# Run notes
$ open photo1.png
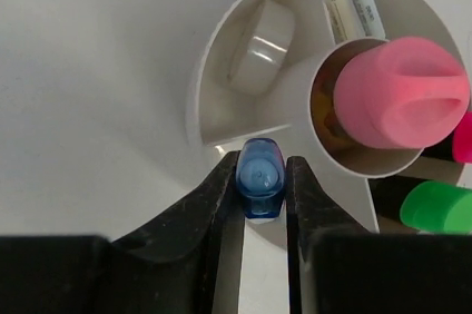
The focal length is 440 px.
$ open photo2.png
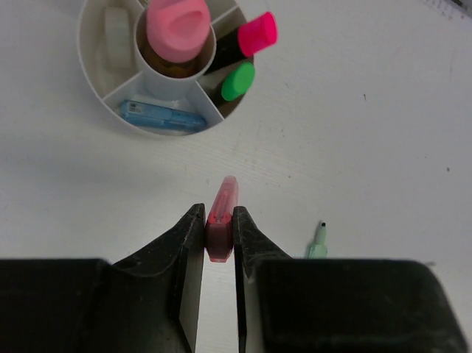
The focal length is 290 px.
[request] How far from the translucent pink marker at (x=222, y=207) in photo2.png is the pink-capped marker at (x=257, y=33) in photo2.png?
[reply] Around 6.3 inches.
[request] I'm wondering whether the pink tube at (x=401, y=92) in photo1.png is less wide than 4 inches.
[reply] yes
